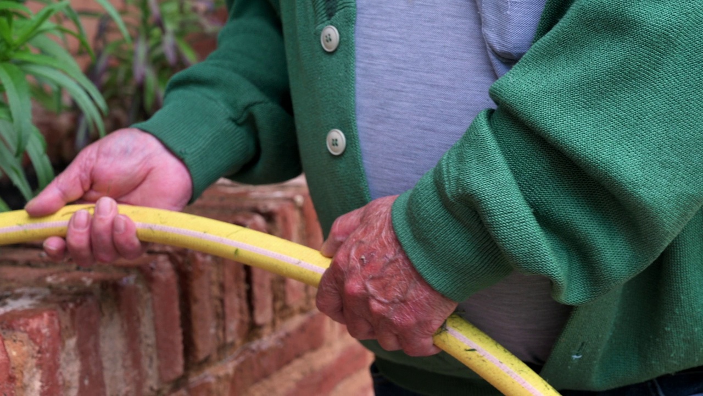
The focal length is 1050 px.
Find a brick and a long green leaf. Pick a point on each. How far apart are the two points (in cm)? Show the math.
Brick: pixel (165, 316), depth: about 100.4 cm
Long green leaf: pixel (67, 70), depth: about 103.4 cm
Difference in the image plane: about 26.1 cm
Depth difference = 103.4 - 100.4 = 3.0 cm
Straight-line distance = sqrt(difference in the image plane^2 + depth difference^2) = sqrt(26.1^2 + 3.0^2) = 26.3 cm
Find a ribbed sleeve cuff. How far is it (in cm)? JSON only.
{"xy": [446, 241], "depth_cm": 74.8}
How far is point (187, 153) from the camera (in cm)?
95.9
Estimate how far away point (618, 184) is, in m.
0.71
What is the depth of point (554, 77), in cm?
72.7
